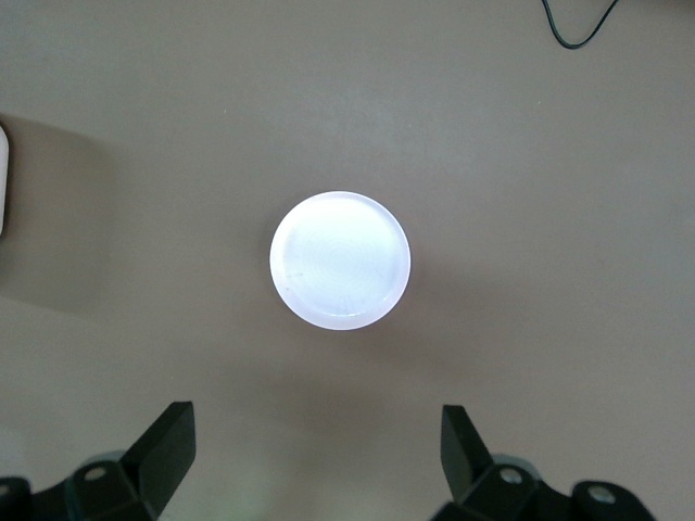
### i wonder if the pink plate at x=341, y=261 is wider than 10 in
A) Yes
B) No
B) No

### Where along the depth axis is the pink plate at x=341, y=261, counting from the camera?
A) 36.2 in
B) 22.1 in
B) 22.1 in

